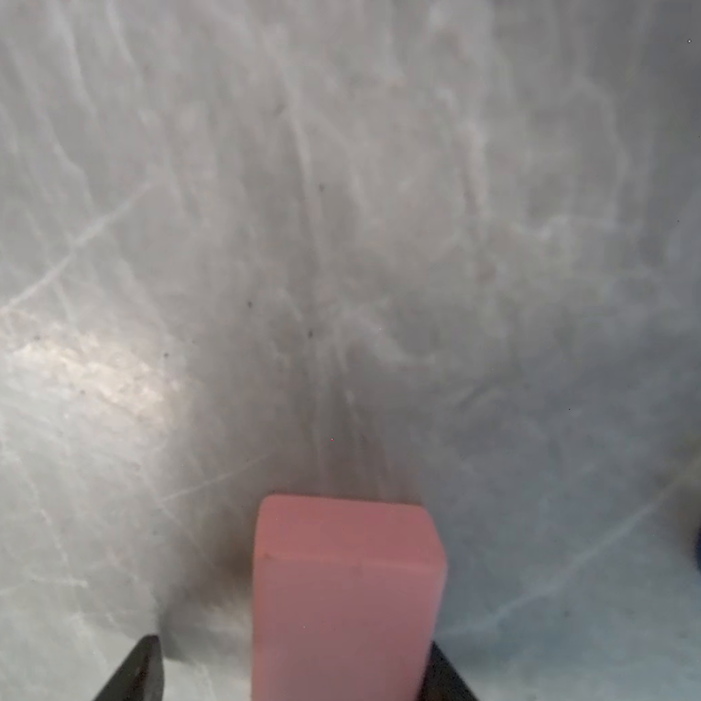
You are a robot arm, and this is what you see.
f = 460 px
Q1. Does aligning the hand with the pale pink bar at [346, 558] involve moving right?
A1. yes

